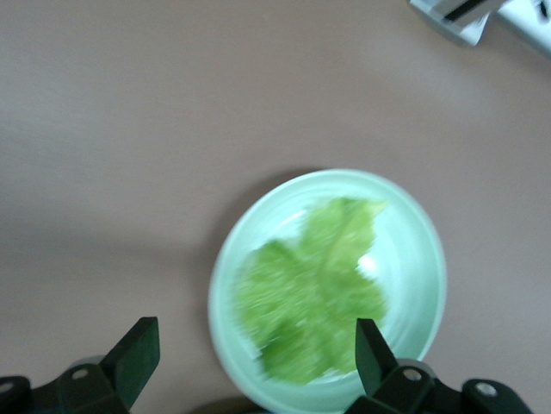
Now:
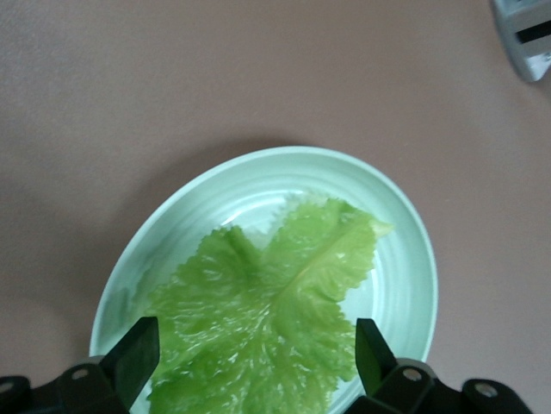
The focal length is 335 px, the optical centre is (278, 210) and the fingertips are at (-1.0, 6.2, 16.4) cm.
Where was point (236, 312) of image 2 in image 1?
[293, 292]
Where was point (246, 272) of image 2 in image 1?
[291, 265]
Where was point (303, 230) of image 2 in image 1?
[320, 227]
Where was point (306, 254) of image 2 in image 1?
[327, 242]
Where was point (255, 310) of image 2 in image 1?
[305, 288]
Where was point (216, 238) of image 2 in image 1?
[265, 250]
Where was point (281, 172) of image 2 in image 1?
[295, 193]
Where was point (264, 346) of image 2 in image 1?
[319, 309]
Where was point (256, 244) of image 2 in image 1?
[291, 246]
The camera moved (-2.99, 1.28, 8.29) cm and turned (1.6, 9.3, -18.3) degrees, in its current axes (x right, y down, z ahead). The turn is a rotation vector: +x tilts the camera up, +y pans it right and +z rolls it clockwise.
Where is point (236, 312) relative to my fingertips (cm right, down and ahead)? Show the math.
Same point in image 1: (293, 292)
Lens distortion: small
With the camera's turn undone = (293, 292) rotated by (-1.6, -9.3, 18.3) degrees = (211, 295)
Disparity in x = 211 - 236 = -25 px
Pixels from centre = 211 - 278 = -67 px
Depth = (focal length × move right - pixels from centre × move ahead) / disparity = (335 × (-2.99) - (-67) × 8.29) / (-25) = (-1001.65 - (-555.43)) / (-25) = -446.22 / (-25) = 17.8 cm
Right of the camera = (x - centre x) × depth / focal length = (236 - 278) × 17.8 / 335 = -2.2 cm
Down from the camera = (y - centre y) × depth / focal length = (312 - 210) × 17.8 / 335 = 5.4 cm
Offset = (right, down, depth) - fingertips = (-2.2, 5.4, 17.8) - (-1.0, 6.2, 16.4) = (-1.2, -0.8, 1.4) cm
Would the fingertips close on that exact spot? maybe
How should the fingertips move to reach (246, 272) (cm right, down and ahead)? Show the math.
Same point in image 1: (291, 265)
Lens distortion: small
With the camera's turn undone = (291, 265) rotated by (-1.6, -9.3, 18.3) degrees = (217, 268)
Disparity in x = 217 - 246 = -29 px
Pixels from centre = 217 - 278 = -61 px
Depth = (focal length × move right - pixels from centre × move ahead) / disparity = (335 × (-2.99) - (-61) × 8.29) / (-29) = (-1001.65 - (-505.69)) / (-29) = -495.96 / (-29) = 17.1 cm
Right of the camera = (x - centre x) × depth / focal length = (246 - 278) × 17.1 / 335 = -1.6 cm
Down from the camera = (y - centre y) × depth / focal length = (272 - 210) × 17.1 / 335 = 3.2 cm
Offset = (right, down, depth) - fingertips = (-1.6, 3.2, 17.1) - (-1.0, 6.2, 16.4) = (-0.6, -3.0, 0.7) cm
Would the fingertips close on that exact spot? no
